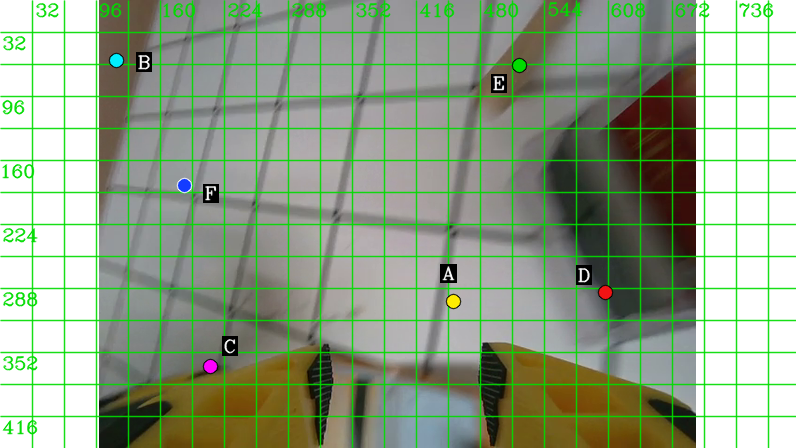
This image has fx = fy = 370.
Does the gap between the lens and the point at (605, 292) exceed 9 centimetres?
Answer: Yes.
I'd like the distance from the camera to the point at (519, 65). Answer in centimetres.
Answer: Approximately 20.6 centimetres.
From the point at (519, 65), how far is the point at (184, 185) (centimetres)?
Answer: Approximately 37.4 centimetres.
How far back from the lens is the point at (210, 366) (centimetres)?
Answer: Approximately 34.0 centimetres.
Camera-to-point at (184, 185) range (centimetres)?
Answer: Approximately 41.3 centimetres.
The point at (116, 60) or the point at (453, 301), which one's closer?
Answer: The point at (453, 301).
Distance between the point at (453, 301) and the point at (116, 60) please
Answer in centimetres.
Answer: Approximately 62.5 centimetres.
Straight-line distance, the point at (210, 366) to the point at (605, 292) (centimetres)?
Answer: Approximately 33.3 centimetres.
